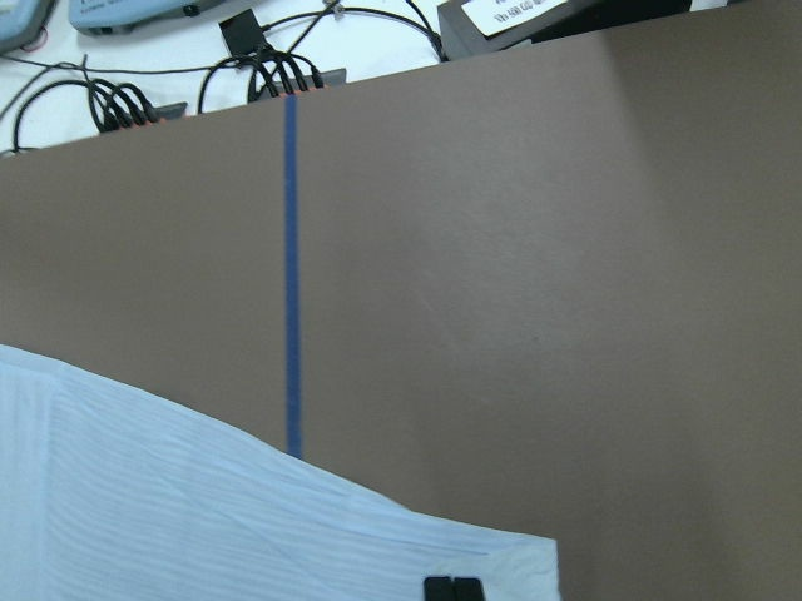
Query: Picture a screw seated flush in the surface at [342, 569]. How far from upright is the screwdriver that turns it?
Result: Roughly 1°
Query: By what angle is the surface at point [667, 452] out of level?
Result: Roughly 0°
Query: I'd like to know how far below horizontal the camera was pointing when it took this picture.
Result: Roughly 65°
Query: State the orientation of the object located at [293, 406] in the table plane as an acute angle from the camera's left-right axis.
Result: Roughly 85°
